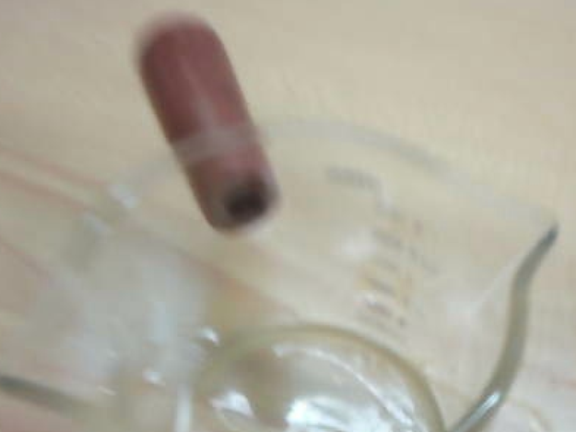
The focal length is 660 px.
Q1. How far back is point column 317, row 0 relative to point column 550, row 360, as seen by the camera?
A1. It's 98 millimetres deeper.

Q2. Give me the depth of point column 455, row 30.
A2. Looks like 224 millimetres.

Q3. Estimate depth: point column 120, row 336.
A3. Maybe 148 millimetres.

Q4. Depth to point column 166, row 75, please.
A4. About 131 millimetres from the camera.

Q5. Say the depth of point column 400, row 255.
A5. I'd estimate 160 millimetres.

Q6. Roughly how far is point column 455, row 30 from point column 400, row 255 in the actual scene?
A6. Estimated: 101 millimetres.

Q7. Quick check: how far is point column 166, row 75 from point column 120, row 336?
A7. It's about 57 millimetres.

Q8. Compute the depth of point column 116, row 91 in camera coordinates.
A8. The depth is 205 millimetres.

